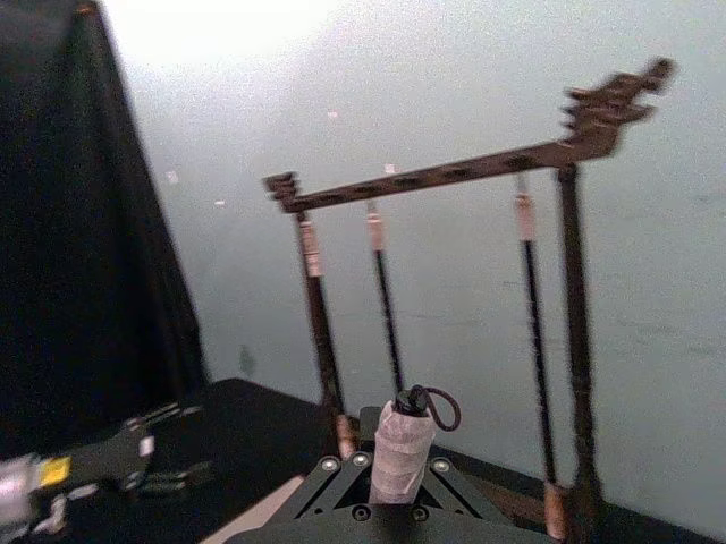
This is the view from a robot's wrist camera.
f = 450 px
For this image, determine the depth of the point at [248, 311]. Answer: 87.1 cm
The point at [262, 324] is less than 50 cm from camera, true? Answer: Nope
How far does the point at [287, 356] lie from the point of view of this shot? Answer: 81.1 cm
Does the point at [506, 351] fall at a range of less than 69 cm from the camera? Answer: Yep
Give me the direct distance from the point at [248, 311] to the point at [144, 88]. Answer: 54.0 cm
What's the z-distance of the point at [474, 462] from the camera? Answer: 53.8 cm
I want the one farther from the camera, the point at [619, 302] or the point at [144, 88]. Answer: The point at [144, 88]
